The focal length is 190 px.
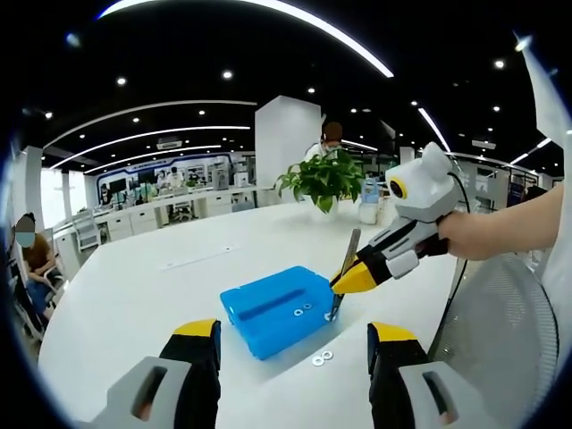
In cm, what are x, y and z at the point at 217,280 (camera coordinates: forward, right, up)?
(40.7, -18.6, -11.4)

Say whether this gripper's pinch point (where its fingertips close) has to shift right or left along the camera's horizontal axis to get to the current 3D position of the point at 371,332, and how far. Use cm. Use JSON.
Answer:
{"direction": "right", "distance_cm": 4.1}

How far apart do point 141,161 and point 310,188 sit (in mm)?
5802

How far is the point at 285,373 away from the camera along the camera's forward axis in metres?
0.190

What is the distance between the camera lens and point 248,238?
2.259ft

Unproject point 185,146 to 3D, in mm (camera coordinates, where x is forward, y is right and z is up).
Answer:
(4353, -3216, 2489)

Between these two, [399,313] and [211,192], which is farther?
[211,192]

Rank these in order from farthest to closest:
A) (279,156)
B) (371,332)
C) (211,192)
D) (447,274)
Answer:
(279,156), (211,192), (447,274), (371,332)

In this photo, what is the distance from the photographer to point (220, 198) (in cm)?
270.8

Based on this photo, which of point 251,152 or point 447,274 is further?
point 251,152

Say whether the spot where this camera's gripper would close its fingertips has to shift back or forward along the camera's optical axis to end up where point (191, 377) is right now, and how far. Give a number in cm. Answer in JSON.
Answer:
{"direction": "back", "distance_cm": 6.8}

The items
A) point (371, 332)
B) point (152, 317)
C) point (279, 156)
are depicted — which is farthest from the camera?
point (279, 156)

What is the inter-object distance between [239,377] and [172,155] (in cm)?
587.7

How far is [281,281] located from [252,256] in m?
0.219

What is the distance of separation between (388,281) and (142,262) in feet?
2.399

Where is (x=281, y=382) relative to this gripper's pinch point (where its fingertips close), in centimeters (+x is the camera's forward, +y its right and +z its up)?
(6.1, -2.2, -12.5)

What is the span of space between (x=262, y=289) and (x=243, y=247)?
312 mm

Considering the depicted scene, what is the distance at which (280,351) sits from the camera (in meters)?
0.224

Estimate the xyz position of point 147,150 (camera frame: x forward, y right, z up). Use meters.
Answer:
(3.803, -4.304, 2.360)

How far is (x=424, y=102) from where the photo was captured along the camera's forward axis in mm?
2315

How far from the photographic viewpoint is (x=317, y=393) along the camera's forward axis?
0.518ft

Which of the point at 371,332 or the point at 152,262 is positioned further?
the point at 152,262

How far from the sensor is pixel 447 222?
5.94 inches

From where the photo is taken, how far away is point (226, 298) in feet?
0.893

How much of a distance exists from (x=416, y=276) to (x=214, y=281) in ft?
1.579

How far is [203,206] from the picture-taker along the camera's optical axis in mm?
2760

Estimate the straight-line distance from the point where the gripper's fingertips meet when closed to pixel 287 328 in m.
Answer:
0.119
